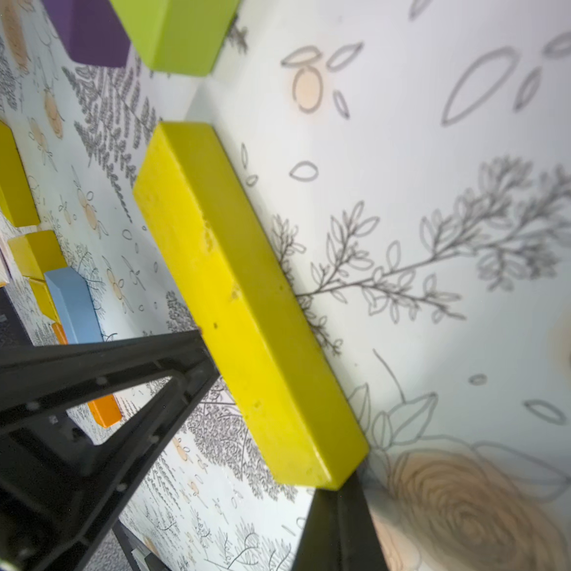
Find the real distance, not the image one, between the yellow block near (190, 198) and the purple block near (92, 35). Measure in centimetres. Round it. 6 cm.
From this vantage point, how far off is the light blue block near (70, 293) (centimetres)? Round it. 21 cm.
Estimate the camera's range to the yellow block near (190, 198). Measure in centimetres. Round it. 8 cm.
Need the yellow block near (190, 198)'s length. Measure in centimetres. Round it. 9 cm.
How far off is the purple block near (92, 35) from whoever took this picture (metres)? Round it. 0.09 m.
